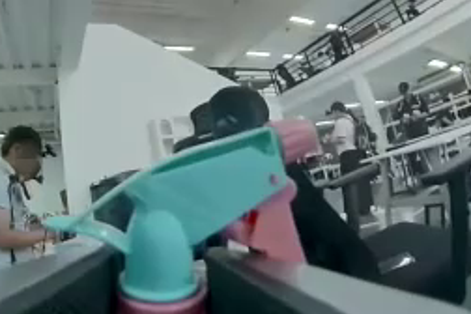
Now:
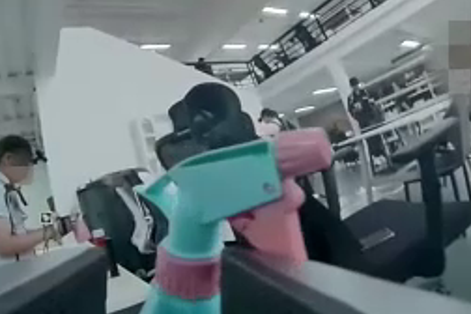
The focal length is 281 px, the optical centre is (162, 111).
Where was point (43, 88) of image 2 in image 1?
[65, 82]
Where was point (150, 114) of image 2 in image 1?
[170, 116]
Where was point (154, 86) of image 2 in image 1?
[176, 88]
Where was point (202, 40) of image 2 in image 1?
[227, 45]
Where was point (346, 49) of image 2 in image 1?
[372, 64]
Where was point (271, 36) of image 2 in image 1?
[297, 46]
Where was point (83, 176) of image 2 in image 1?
[97, 172]
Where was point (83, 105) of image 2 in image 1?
[103, 101]
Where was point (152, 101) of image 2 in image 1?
[173, 103]
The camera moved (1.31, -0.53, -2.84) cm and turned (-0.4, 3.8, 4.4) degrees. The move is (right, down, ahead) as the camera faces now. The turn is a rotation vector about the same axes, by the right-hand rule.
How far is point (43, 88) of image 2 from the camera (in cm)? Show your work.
Match in image 1: (65, 82)
Lens distortion: small
Corrected for the turn = (65, 82) rotated by (0.4, -3.8, -4.4) degrees = (41, 88)
Shift in x = 41 - 43 = -2 px, too small to triangulate
Depth by eye: about 330.6 cm
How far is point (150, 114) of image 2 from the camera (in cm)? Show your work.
Match in image 1: (170, 116)
Lens distortion: small
Corrected for the turn = (170, 116) rotated by (0.4, -3.8, -4.4) degrees = (152, 114)
Shift in x = 152 - 150 = 2 px, too small to triangulate
Depth by eye: about 436.5 cm
